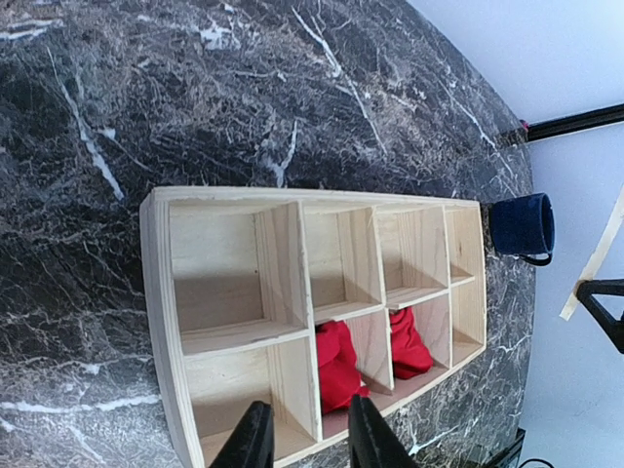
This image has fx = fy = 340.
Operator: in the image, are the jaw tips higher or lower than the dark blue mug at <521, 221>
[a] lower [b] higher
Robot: [a]
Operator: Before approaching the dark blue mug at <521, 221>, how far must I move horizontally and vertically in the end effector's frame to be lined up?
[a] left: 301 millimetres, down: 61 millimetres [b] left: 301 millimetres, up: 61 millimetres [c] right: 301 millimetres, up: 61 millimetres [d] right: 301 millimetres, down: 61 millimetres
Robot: [d]
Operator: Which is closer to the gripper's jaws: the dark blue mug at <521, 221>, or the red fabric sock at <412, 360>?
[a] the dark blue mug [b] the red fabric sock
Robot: [b]
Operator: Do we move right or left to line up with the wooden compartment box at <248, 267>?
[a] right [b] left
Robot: [b]
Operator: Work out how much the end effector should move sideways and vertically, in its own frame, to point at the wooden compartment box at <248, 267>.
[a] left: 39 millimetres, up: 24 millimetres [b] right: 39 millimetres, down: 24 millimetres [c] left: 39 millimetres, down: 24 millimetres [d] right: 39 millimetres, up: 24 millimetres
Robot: [c]
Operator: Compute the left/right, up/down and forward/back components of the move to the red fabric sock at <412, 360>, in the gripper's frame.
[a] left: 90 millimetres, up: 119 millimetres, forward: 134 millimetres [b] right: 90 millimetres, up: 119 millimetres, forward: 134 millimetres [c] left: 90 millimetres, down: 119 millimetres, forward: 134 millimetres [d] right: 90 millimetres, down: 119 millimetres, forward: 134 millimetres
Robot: [d]
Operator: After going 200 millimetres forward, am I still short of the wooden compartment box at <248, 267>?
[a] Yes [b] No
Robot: [b]
